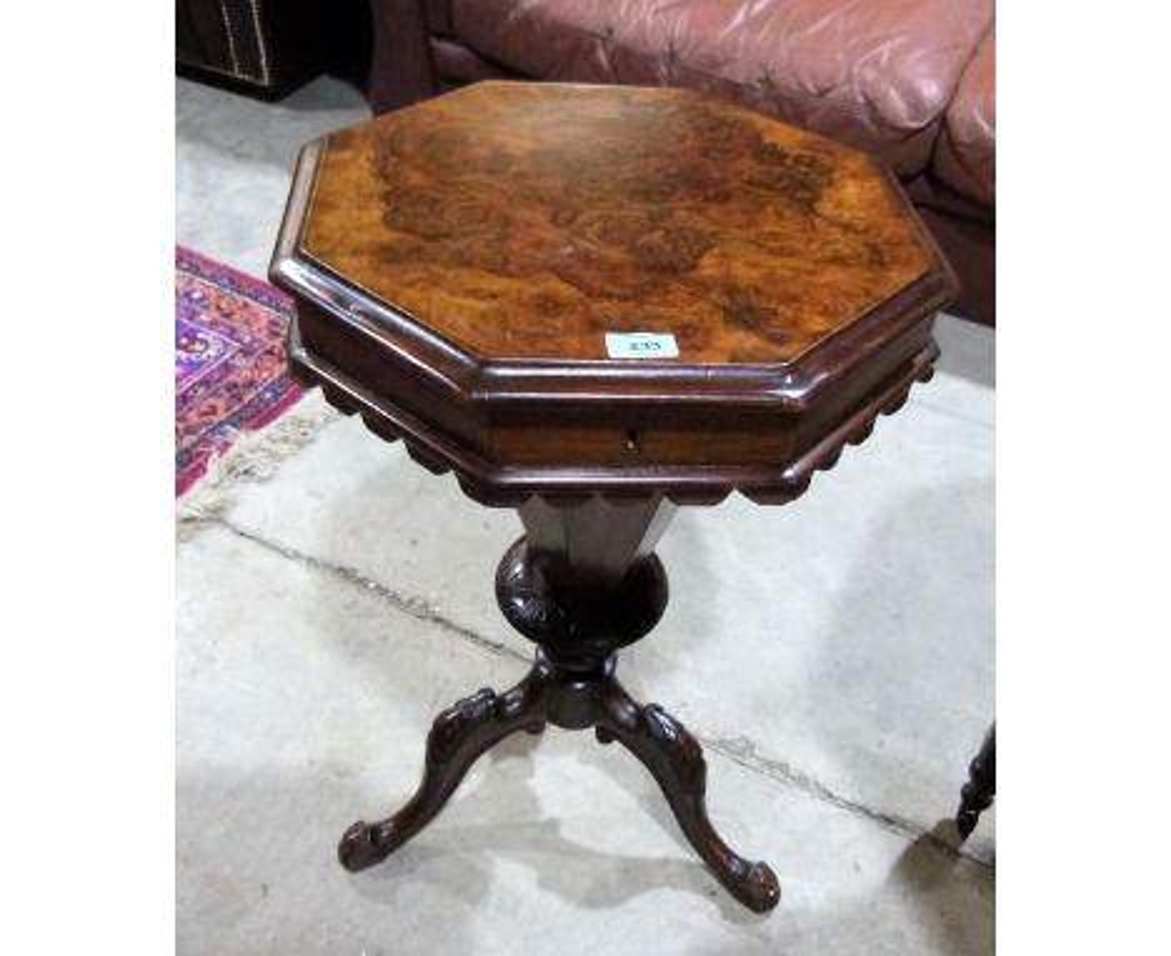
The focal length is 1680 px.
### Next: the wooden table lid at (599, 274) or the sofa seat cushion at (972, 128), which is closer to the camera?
The wooden table lid.

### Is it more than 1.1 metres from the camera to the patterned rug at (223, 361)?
Yes.

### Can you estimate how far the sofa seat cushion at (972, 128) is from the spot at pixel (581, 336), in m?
0.82 metres.

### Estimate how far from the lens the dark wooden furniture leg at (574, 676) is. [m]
1.28 metres.

